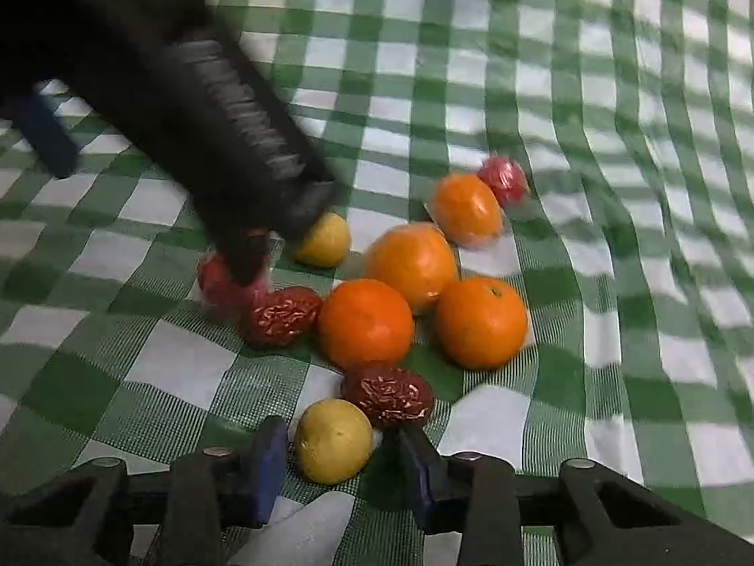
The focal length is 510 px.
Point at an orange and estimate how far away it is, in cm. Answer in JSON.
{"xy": [480, 319], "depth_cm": 19.0}
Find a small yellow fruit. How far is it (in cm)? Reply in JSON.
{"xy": [333, 445], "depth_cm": 14.5}
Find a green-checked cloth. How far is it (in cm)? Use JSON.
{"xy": [654, 30], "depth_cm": 37.3}
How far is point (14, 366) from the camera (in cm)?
15.0
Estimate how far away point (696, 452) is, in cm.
17.2
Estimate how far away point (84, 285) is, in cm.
20.1
